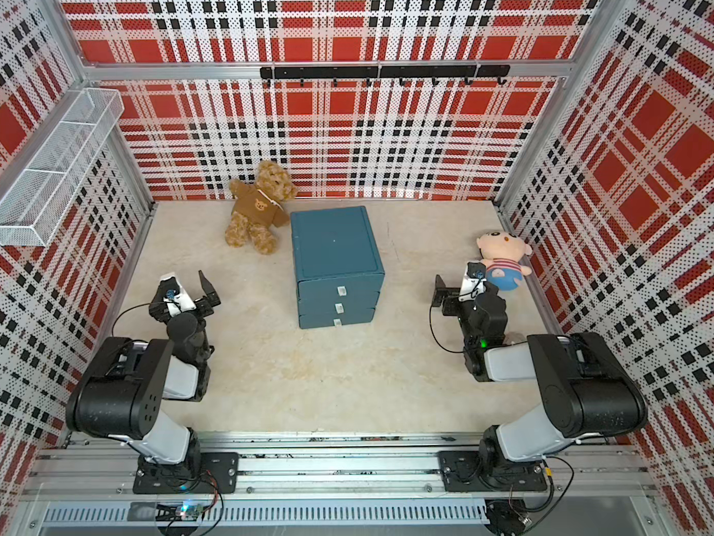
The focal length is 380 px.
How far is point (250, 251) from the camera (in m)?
1.11
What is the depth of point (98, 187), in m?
1.01
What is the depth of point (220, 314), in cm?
97.6
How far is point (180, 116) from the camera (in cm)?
104.5
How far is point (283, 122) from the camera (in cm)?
106.6
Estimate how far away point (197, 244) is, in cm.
113.6
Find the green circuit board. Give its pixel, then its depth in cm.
(188, 512), 70.1 cm
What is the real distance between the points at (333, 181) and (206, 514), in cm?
93.4
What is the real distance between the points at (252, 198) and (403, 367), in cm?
62.2
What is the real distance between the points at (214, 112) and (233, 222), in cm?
30.7
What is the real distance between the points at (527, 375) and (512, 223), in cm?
78.5
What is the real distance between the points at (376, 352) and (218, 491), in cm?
43.8
